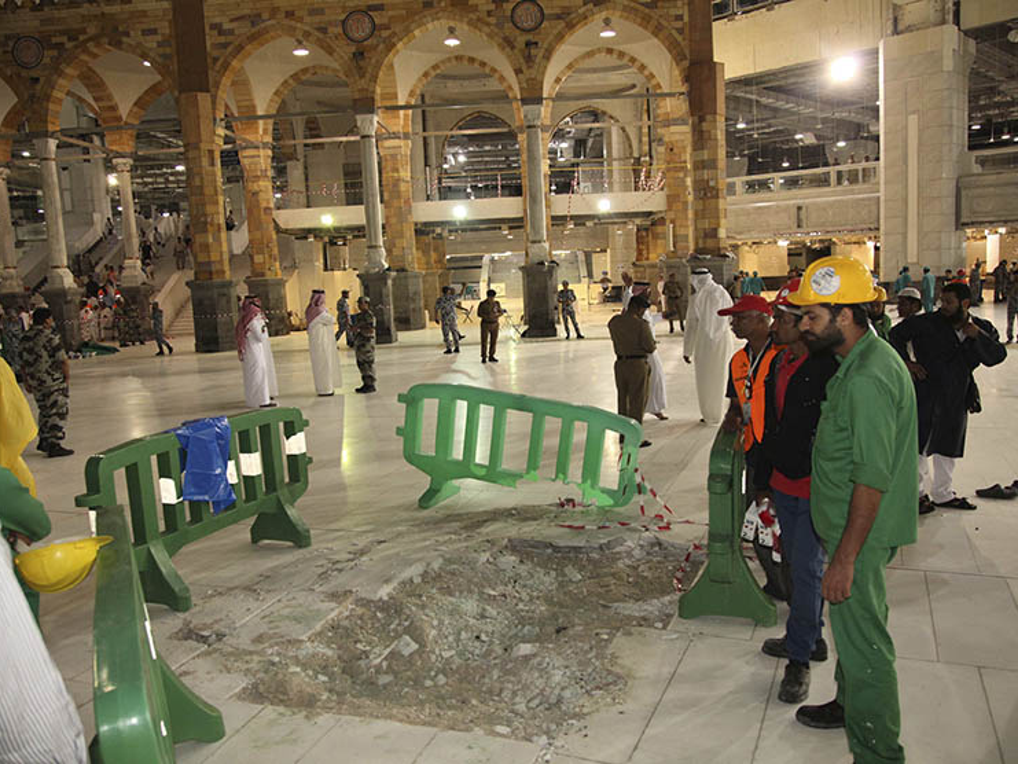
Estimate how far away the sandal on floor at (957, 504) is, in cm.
510.5
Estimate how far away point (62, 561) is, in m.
1.854
